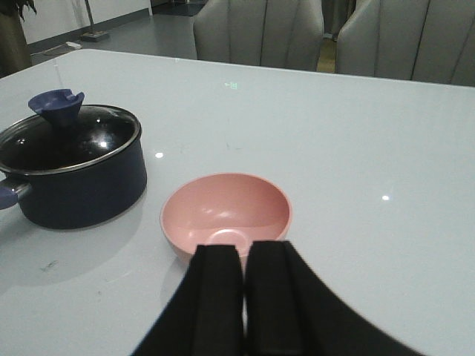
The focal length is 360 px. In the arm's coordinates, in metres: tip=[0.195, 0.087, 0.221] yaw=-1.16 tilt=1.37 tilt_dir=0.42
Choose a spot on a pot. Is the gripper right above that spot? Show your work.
Pot: pixel (73, 166)
Spot straight below the gripper: (244, 269)
Gap right in the picture ≈ -0.184 m
Gap up in the picture ≈ 0.251 m
Picture right, in the arm's axes = (cos(yaw), sin(yaw)) = (cos(-1.16), sin(-1.16)) = (0.399, -0.917)
Picture up, in the arm's axes = (-sin(yaw), cos(yaw)) = (0.917, 0.399)
Move = gap right × picture right + gap up × picture up = -0.184 × (0.399, -0.917) + 0.251 × (0.917, 0.399) = (0.157, 0.269) m
Target = tip + move = (0.195, 0.087) + (0.157, 0.269) = (0.352, 0.356) m
Distance to move = √(0.157² + 0.269²) = 0.311 m
Lined up (within 0.02 m)? 0.311 ≥ 0.02, so no
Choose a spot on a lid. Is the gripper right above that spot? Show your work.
Lid: pixel (38, 146)
Spot straight below the gripper: (244, 269)
Gap right in the picture ≈ -0.237 m
Gap up in the picture ≈ 0.290 m
Picture right, in the arm's axes = (cos(yaw), sin(yaw)) = (cos(-1.16), sin(-1.16)) = (0.399, -0.917)
Picture up, in the arm's axes = (-sin(yaw), cos(yaw)) = (0.917, 0.399)
Move = gap right × picture right + gap up × picture up = -0.237 × (0.399, -0.917) + 0.290 × (0.917, 0.399) = (0.171, 0.333) m
Target = tip + move = (0.195, 0.087) + (0.171, 0.333) = (0.366, 0.420) m
Distance to move = √(0.171² + 0.333²) = 0.374 m
Lined up (within 0.02 m)? 0.374 ≥ 0.02, so no
